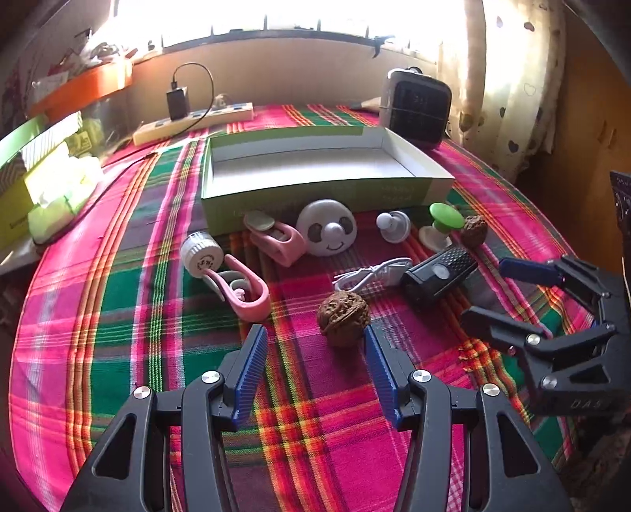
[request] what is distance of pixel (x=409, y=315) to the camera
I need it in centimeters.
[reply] I'd say 14.6 cm.
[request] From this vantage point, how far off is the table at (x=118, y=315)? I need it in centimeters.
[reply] About 12.9 cm from the camera.
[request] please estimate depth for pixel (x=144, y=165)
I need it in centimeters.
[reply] Approximately 27.6 cm.
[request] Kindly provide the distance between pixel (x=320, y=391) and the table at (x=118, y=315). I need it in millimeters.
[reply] I'd say 147 mm.
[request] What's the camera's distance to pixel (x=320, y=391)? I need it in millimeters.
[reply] The depth is 114 mm.
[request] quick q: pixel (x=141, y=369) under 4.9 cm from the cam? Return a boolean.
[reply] False
